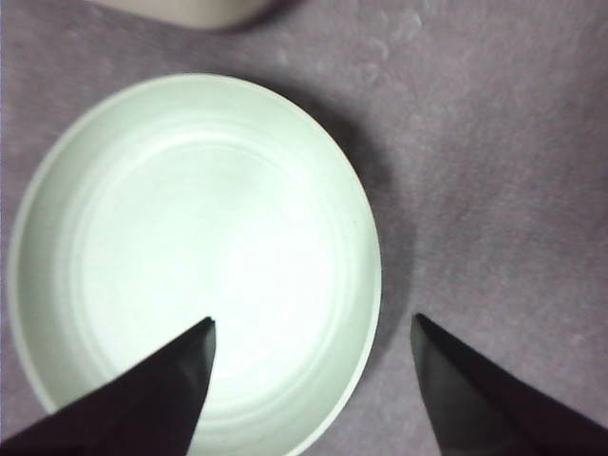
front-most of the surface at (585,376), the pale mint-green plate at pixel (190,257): The surface at (585,376).
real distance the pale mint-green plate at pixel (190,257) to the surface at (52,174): 87mm.
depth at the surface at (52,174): 234mm.
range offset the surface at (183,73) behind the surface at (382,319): 36mm.
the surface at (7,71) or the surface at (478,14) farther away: The surface at (7,71).
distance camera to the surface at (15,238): 234mm.
